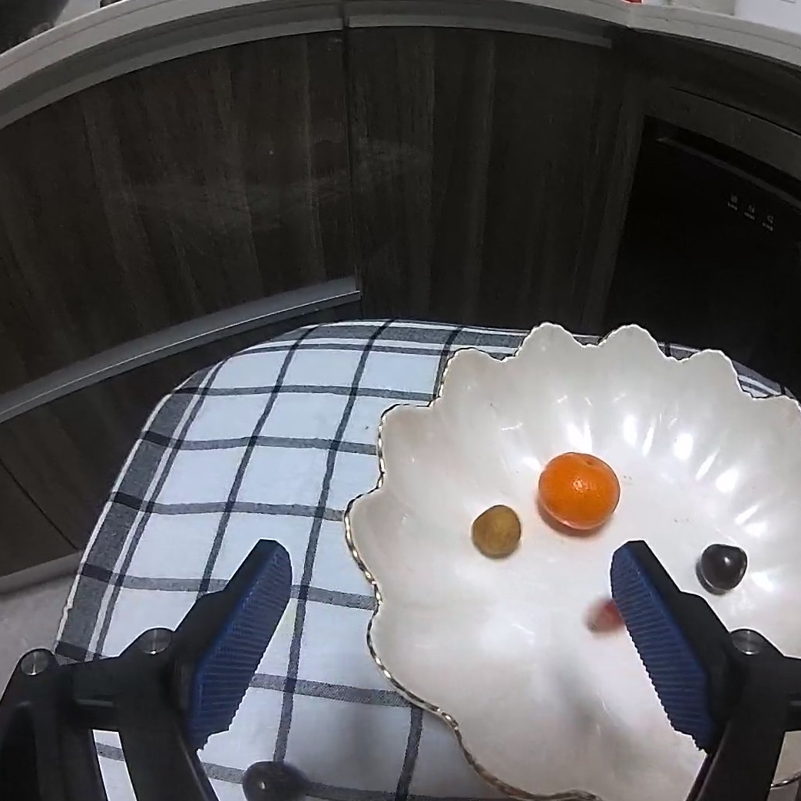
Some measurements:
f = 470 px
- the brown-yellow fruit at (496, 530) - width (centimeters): 2.8
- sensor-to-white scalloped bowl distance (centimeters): 19.2
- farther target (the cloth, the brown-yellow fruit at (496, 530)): cloth
